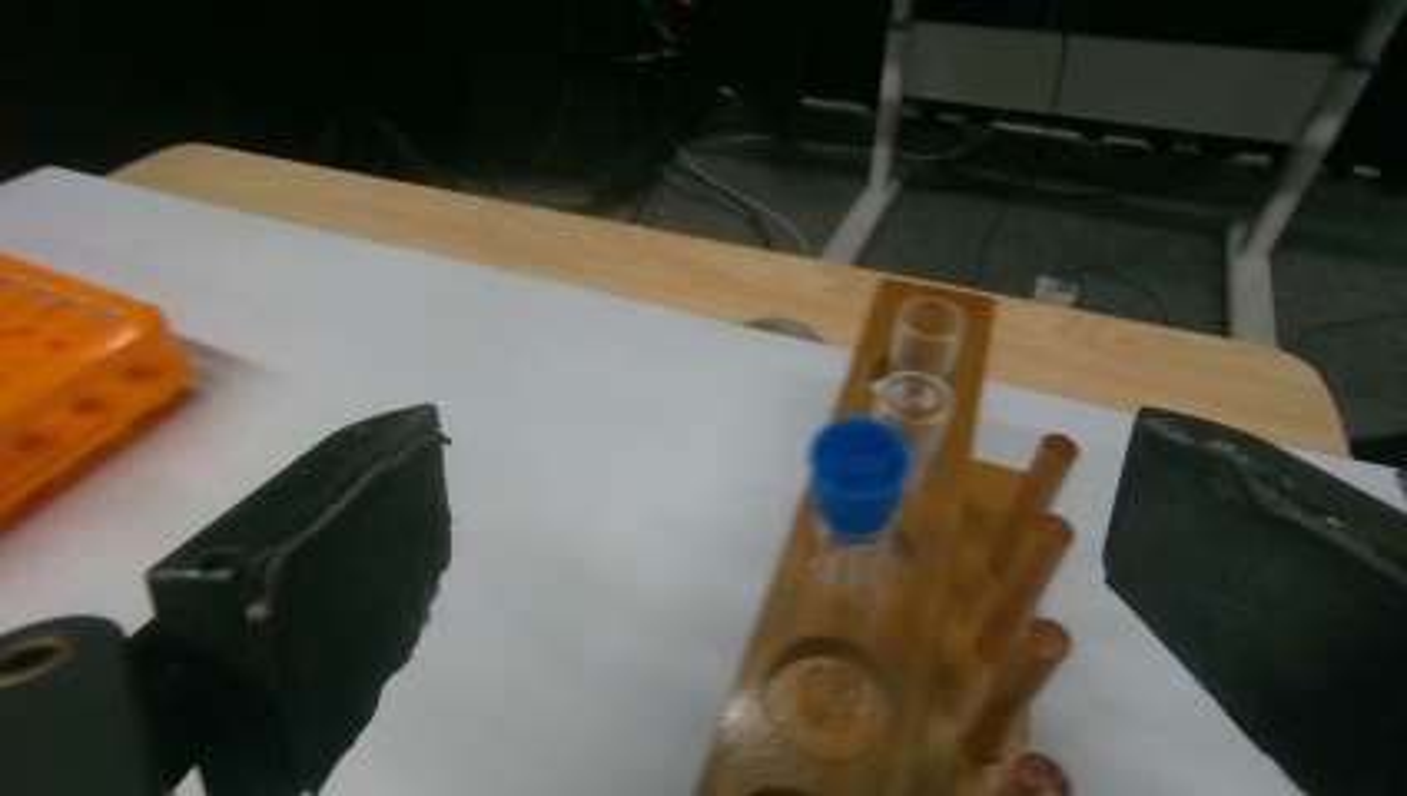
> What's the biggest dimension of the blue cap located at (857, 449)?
about 0.8 in
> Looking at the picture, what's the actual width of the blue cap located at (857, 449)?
about 0.6 in
